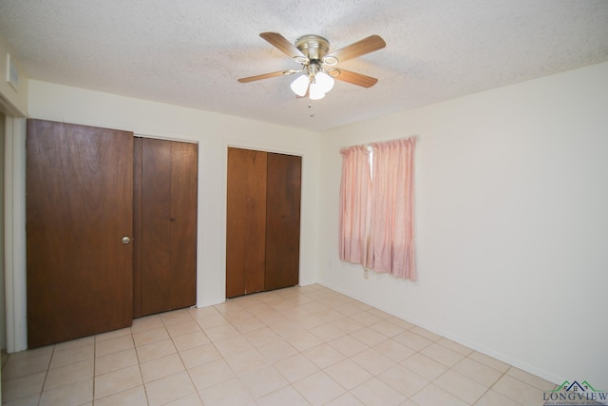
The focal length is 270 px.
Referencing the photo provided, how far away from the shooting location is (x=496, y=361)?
92.0 inches

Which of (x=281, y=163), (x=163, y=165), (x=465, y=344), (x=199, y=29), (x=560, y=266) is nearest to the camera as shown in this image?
(x=199, y=29)

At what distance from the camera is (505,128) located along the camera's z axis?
2348 millimetres

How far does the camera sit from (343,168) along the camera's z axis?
3.87 metres

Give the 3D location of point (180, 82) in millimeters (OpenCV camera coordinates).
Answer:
(-1108, -1087, 2412)

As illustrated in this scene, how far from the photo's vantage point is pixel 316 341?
8.55 ft

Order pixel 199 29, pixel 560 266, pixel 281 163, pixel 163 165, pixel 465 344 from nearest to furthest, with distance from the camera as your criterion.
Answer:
pixel 199 29 < pixel 560 266 < pixel 465 344 < pixel 163 165 < pixel 281 163

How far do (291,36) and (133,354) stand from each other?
284cm

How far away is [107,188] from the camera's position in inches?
105

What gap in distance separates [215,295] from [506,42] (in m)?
3.70

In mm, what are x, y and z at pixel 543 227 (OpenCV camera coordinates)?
(1928, 199, 2152)

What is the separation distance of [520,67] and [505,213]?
3.82ft

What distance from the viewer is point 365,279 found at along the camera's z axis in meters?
3.59

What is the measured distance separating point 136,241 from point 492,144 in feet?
12.3

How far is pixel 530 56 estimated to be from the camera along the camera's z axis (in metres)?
1.84

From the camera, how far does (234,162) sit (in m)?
3.56

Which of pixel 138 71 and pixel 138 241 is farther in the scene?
pixel 138 241

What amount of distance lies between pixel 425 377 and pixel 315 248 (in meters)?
2.48

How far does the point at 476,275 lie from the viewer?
2525 mm

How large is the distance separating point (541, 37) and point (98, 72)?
127 inches

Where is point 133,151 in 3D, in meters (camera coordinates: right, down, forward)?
(-1.85, -0.56, 2.90)

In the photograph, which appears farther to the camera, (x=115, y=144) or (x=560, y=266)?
(x=115, y=144)

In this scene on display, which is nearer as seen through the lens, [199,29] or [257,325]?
[199,29]
